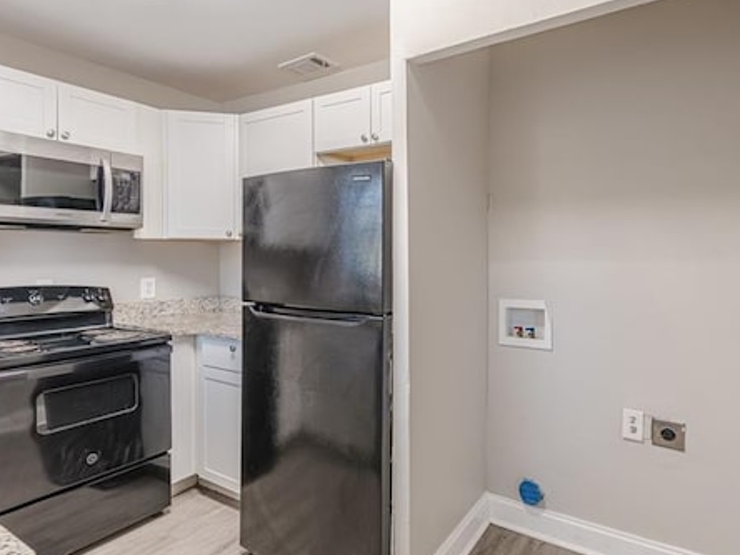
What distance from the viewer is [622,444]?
6.40 feet

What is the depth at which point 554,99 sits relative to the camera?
80.6 inches

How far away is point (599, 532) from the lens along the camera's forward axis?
2012 millimetres

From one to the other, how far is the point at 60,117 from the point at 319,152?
4.03ft

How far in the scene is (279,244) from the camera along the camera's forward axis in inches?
76.6

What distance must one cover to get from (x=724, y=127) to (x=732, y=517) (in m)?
1.47

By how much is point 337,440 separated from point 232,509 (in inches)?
43.7

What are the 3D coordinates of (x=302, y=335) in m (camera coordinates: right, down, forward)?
(-0.25, 0.22, 1.87)

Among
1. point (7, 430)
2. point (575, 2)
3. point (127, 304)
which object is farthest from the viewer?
point (127, 304)

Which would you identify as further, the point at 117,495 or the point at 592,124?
the point at 117,495

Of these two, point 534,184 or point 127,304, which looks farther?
point 127,304

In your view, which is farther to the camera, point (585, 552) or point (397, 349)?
point (585, 552)

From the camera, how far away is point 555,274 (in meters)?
2.08

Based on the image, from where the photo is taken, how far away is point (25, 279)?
2.57m

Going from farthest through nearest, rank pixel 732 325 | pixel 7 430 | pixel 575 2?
pixel 7 430 → pixel 732 325 → pixel 575 2

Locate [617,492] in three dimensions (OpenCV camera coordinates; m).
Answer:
(1.05, 0.90, 1.97)

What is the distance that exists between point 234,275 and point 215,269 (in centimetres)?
16

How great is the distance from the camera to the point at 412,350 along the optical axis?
5.68 feet

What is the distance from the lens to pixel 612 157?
1.92 meters

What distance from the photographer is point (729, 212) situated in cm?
168

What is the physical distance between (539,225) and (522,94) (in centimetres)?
62

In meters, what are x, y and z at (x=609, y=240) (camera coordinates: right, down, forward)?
(1.02, -0.16, 1.94)

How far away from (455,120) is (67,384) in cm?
200
